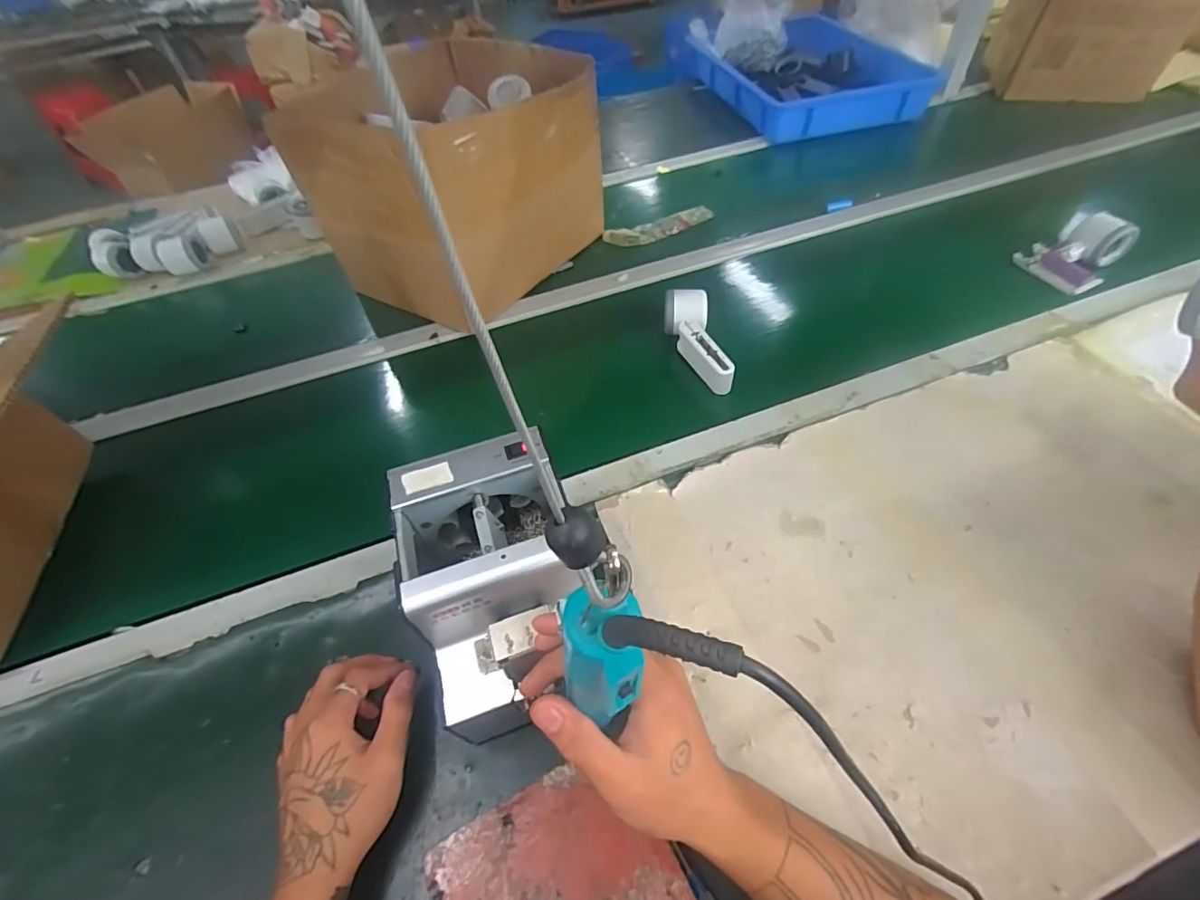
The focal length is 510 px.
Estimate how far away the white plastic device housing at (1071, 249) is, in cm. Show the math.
Opposite edges: (1041, 280), (1129, 221)
Real span ≈ 14.7 cm
Apparent span = √((1129 − 1041)² + (280 − 221)²) = 106 px
Depth = focal length × real span / apparent span = 510 × 14.7 / 106 = 70.7 cm
